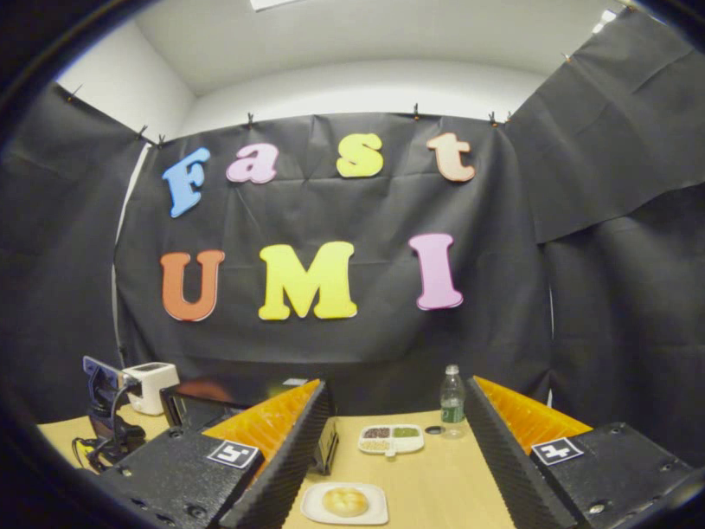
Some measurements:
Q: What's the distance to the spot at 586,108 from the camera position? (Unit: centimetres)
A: Depth: 56.4 cm.
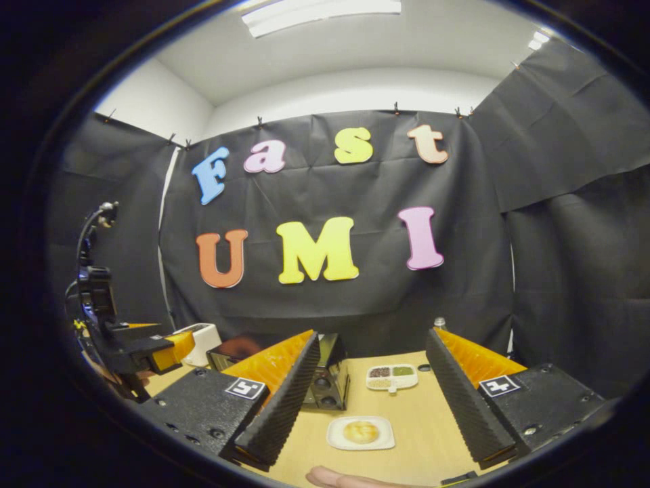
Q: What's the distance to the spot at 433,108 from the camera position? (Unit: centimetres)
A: Depth: 107.8 cm.
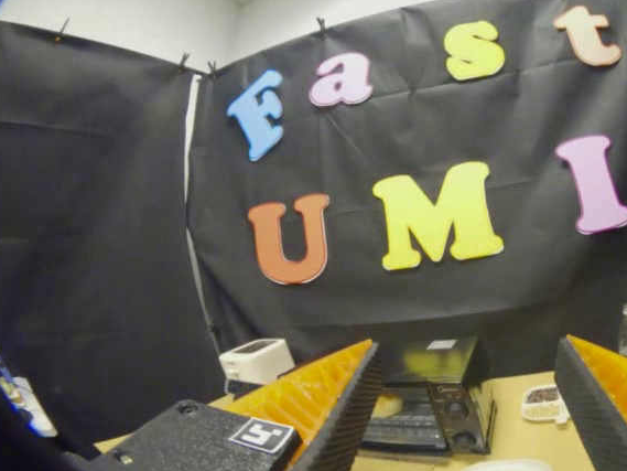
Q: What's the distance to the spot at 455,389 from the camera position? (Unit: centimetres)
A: Depth: 45.8 cm.
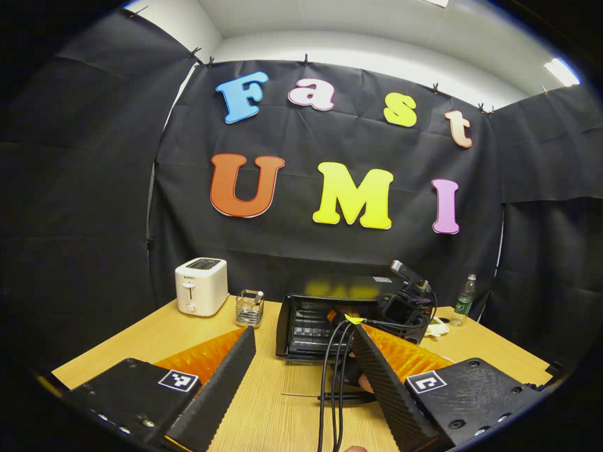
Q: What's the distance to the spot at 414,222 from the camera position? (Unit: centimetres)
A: Depth: 84.2 cm.
